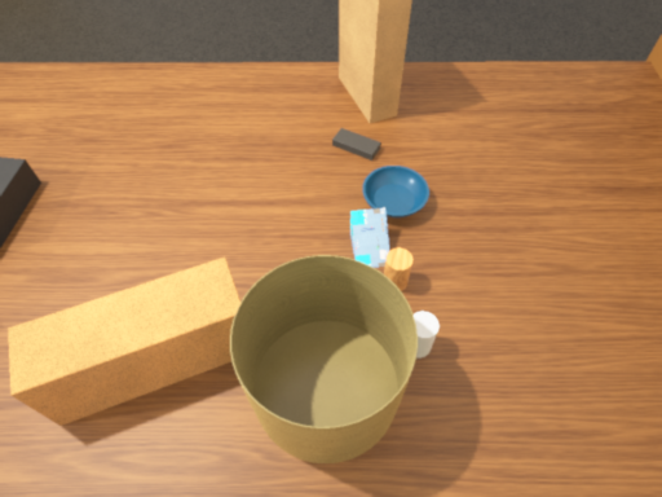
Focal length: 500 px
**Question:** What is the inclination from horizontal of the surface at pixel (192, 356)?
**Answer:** 90 deg.

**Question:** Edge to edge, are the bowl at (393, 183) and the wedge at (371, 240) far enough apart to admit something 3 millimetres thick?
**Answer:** Yes.

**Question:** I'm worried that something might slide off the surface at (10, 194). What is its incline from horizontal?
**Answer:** 89 deg.

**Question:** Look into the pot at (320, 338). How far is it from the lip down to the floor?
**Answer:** 141 millimetres.

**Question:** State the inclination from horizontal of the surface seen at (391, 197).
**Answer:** 0 deg.

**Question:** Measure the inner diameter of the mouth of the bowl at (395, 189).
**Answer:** 87 millimetres.

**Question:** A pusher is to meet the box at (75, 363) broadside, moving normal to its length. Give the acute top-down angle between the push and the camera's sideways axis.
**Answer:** 68 deg.

